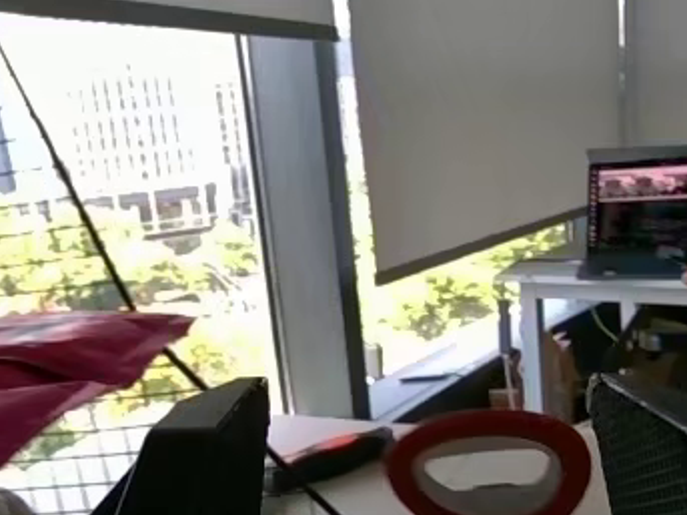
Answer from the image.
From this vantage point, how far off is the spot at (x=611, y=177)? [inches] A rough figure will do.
61
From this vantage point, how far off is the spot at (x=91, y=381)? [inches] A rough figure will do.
9
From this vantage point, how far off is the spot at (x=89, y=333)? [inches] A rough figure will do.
10
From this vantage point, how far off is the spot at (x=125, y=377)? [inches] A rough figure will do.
9
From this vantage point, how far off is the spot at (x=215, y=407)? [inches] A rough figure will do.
3
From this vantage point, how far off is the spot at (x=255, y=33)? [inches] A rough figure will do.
48
